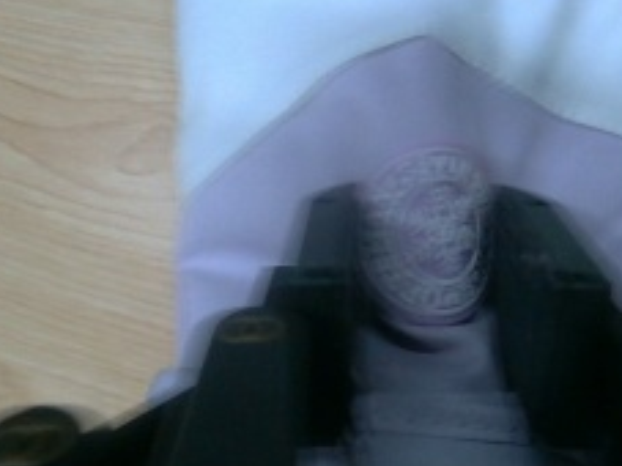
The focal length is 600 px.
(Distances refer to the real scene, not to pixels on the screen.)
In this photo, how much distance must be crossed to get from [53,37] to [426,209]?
0.131m

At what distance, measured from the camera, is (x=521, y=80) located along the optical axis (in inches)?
3.76

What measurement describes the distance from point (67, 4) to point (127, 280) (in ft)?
0.295

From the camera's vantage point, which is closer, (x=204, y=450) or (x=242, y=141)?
(x=204, y=450)

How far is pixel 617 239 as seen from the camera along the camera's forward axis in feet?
0.301

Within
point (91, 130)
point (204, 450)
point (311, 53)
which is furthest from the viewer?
point (91, 130)

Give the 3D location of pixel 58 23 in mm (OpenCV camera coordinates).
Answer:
(-71, -59, 173)

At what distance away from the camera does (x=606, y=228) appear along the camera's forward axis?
9.2cm

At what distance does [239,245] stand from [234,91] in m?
0.026

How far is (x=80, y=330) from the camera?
0.135 meters

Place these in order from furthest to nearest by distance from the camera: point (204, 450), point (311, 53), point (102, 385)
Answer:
point (102, 385) → point (311, 53) → point (204, 450)

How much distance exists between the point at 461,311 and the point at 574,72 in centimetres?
4.4

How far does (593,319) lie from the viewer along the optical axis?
68 mm

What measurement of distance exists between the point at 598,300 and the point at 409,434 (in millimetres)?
30

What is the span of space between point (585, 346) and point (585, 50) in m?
0.053

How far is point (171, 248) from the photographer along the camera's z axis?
13.8cm

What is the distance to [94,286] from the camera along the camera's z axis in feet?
0.454

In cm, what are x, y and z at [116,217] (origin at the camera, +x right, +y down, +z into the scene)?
(-4.5, -0.4, 14.4)

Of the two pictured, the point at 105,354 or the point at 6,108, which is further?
the point at 6,108

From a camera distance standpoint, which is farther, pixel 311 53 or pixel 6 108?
pixel 6 108

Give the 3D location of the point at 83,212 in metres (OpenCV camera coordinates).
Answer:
(-0.053, -0.005, 0.147)

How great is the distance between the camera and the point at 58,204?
0.149 m

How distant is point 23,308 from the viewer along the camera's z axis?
0.140m
